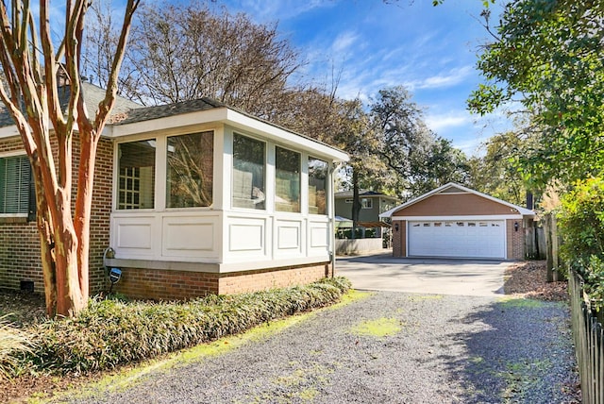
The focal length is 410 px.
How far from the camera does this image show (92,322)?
498cm

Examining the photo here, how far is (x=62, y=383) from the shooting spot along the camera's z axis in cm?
414

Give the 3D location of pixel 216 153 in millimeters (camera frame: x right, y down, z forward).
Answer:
(-1478, -841, 7098)

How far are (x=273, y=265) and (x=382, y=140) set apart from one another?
21593mm

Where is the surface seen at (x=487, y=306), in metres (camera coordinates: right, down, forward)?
(3.67, 2.07, 8.12)

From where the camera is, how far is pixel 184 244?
287 inches

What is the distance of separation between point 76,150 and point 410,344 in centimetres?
672

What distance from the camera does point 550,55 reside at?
4.77m

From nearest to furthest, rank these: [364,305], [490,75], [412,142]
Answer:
[490,75], [364,305], [412,142]

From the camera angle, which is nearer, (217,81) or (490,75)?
(490,75)

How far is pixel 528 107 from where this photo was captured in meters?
5.74

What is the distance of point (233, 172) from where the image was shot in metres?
7.30

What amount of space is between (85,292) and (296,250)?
14.5ft

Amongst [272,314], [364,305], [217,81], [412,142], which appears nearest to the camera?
[272,314]

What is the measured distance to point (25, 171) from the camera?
8.22 meters

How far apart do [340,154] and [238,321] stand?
219 inches

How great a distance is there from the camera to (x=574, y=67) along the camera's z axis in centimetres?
435

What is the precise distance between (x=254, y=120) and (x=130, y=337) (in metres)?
4.17

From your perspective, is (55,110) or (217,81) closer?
(55,110)

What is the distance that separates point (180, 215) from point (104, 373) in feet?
10.9

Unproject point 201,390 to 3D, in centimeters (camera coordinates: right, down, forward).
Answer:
(-98, 184, 401)

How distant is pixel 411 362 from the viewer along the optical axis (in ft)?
15.8

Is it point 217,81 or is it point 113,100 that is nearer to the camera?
point 113,100
